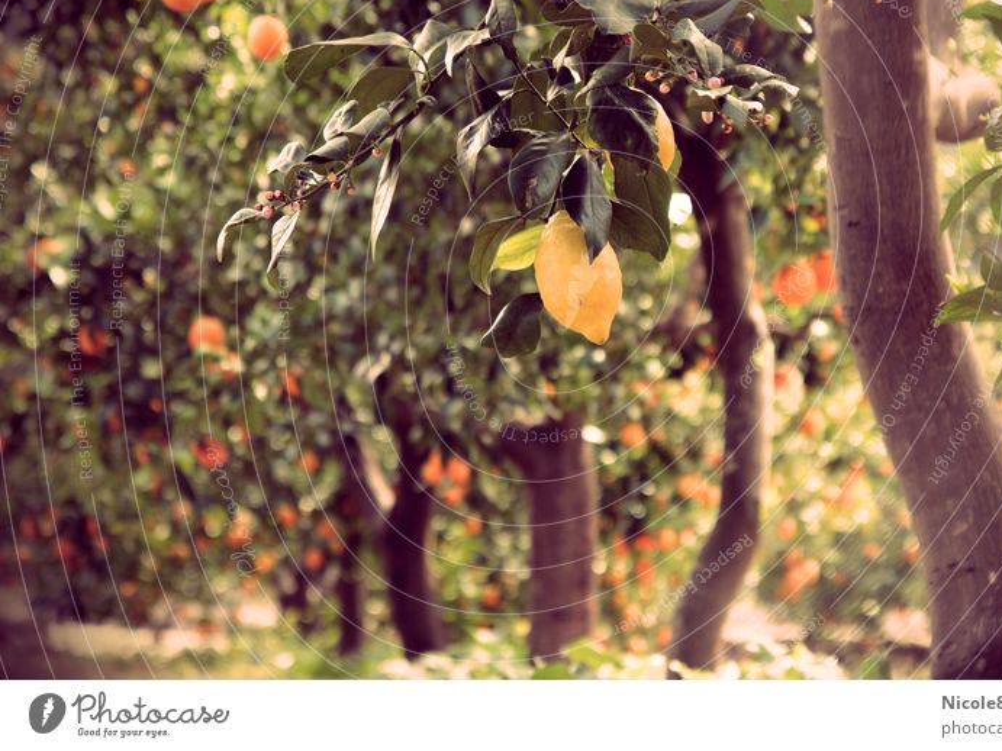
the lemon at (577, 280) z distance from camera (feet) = 4.1
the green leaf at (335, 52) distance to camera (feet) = 4.2
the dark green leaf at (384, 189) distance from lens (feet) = 4.0
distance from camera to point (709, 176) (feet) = 7.6
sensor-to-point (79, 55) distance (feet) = 7.4
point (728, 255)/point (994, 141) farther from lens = point (728, 255)
